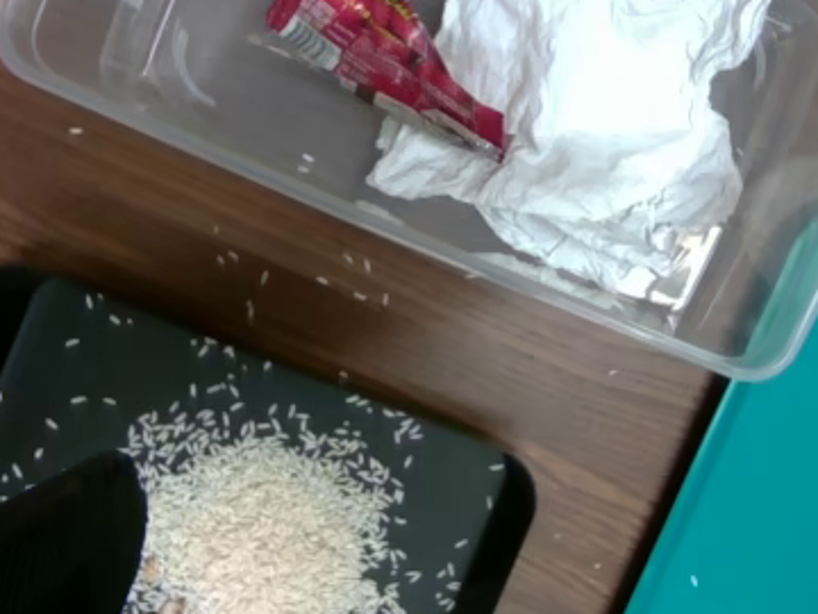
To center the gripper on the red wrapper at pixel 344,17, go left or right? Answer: left
